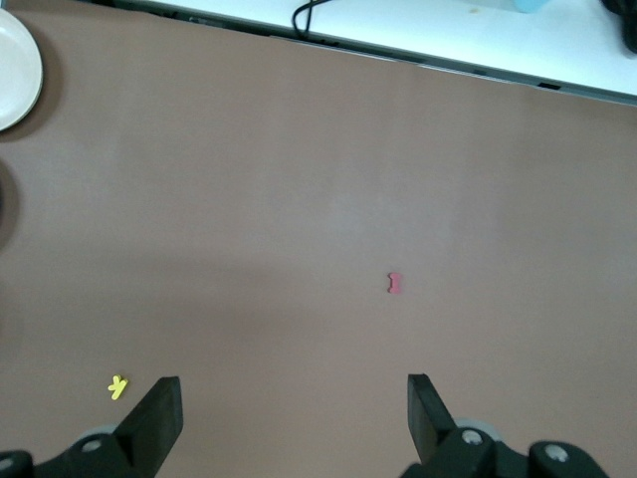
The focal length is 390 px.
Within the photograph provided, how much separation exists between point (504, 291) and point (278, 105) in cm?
46.9

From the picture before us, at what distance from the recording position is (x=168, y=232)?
599 millimetres

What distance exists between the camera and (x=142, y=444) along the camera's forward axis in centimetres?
11.7

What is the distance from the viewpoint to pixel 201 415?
60.2 cm

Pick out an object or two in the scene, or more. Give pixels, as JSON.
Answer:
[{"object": "empty cream plate", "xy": [15, 70]}]

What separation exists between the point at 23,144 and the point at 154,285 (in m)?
0.30

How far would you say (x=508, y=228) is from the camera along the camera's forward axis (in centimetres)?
62.1

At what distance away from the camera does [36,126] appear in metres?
0.59

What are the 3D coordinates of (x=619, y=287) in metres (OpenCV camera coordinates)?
(0.493, 0.077, 0.628)

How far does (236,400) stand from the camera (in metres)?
0.60

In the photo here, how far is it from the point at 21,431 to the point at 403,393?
59.8cm

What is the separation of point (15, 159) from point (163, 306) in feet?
1.05

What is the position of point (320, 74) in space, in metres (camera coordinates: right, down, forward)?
(0.001, -0.262, 0.606)

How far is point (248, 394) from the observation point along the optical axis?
1.986 feet

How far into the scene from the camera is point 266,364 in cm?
60.6
